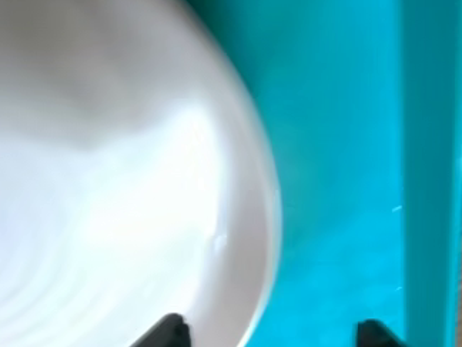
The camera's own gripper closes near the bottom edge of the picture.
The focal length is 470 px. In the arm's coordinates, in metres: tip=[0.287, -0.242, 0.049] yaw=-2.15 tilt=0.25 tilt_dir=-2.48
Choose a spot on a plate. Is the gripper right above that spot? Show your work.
Plate: at (49, 209)
Going straight down, the gripper lands at: (232, 207)
Error right in the image ≈ -0.050 m
Error up in the image ≈ 0.005 m
Image right, in the arm's axes = (cos(yaw), sin(yaw)) = (cos(-2.15), sin(-2.15)) = (-0.547, -0.837)
Image up, in the arm's axes = (-sin(yaw), cos(yaw)) = (0.837, -0.547)
Move = error right × image right + error up × image up = -0.050 × (-0.547, -0.837) + 0.005 × (0.837, -0.547) = (0.032, 0.039) m
New position = tip + move = (0.287, -0.242) + (0.032, 0.039) = (0.319, -0.203) m
Length of the move = √(0.032² + 0.039²) = 0.050 m
Lined up (within 0.02 m)? 0.050 ≥ 0.02, so no
